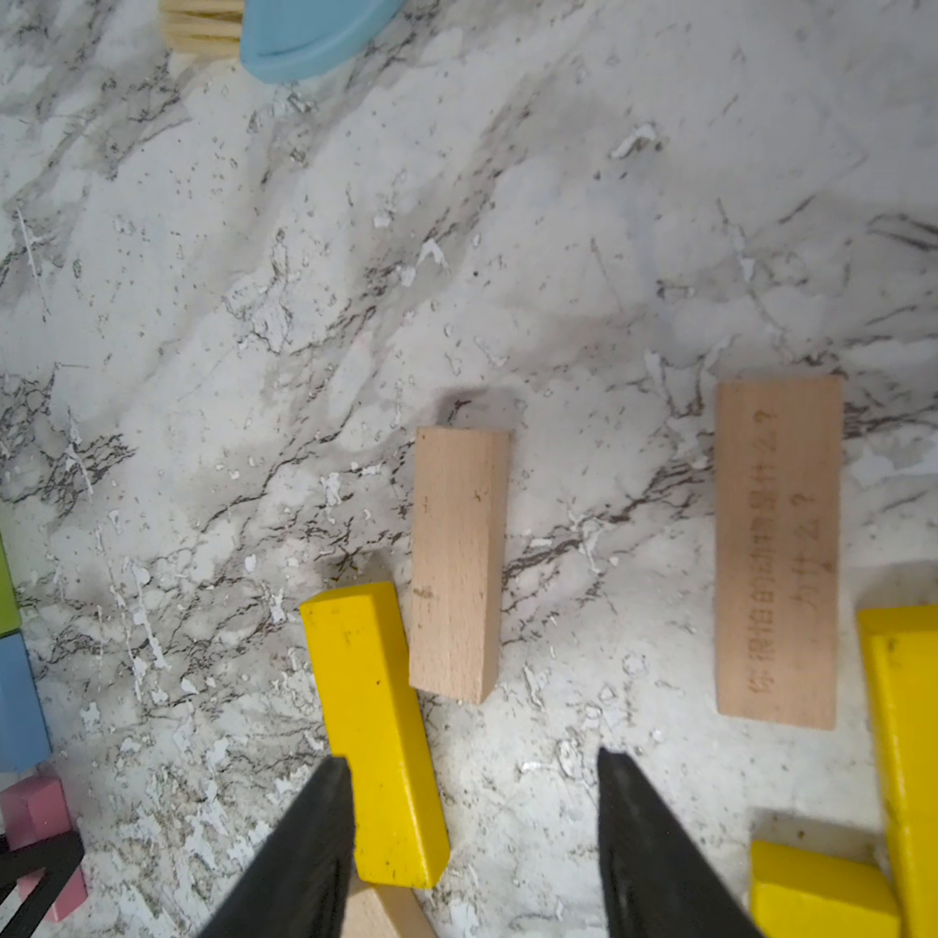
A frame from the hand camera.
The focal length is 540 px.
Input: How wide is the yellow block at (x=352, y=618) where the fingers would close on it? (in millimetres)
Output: Probably around 32 mm.
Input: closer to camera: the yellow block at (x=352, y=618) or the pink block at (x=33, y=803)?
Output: It looks like the yellow block is nearer.
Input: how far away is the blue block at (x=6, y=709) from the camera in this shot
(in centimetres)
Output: Roughly 26.0 cm from the viewpoint.
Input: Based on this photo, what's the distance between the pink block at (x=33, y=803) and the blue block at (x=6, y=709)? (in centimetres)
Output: About 4.3 cm.
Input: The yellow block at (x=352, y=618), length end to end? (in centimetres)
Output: Maybe 9.3 cm.
